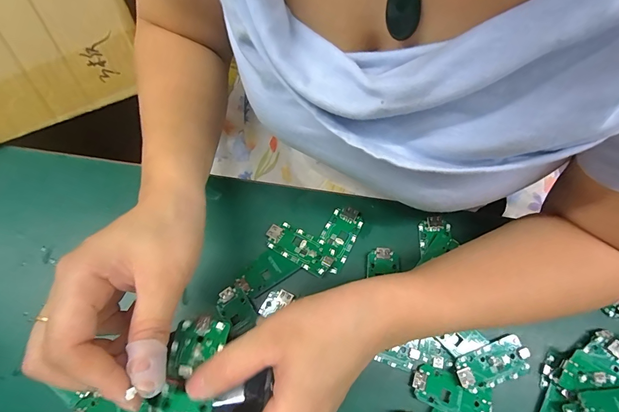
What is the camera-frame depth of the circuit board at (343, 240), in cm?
30.4
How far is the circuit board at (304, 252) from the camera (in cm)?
30.0
